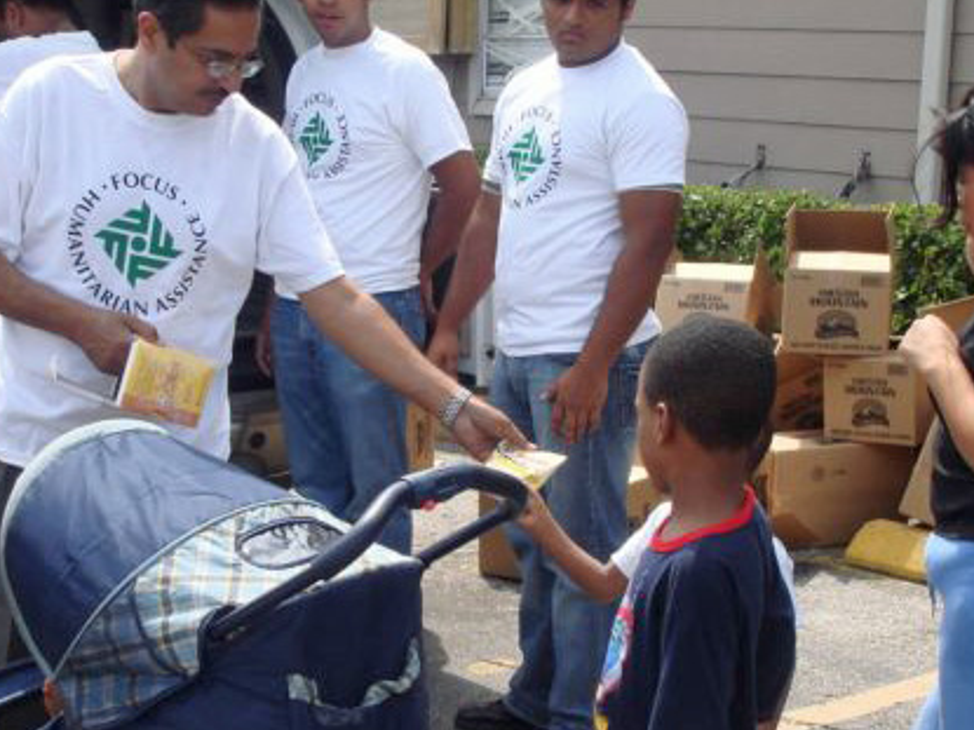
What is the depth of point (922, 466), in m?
6.55
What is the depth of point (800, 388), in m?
7.19
